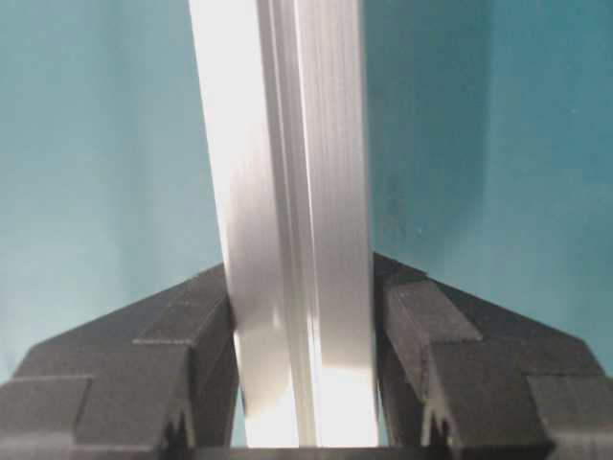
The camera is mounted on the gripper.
Pixel (420, 176) — depth? 28.2 cm
At what distance from the camera does pixel (144, 145) appear? 28.3 cm
Judge whether pixel (30, 23) lies more than 10 cm away from the camera. Write 1 for yes and 0 for no. 1
Could you estimate how far pixel (22, 182) is from the camera? 28.9 cm
From where this photo was taken, how far away is pixel (425, 132)? 27.3 cm
Does pixel (158, 21) lie beyond 50 cm of the camera? Write 1 for yes and 0 for no. 0
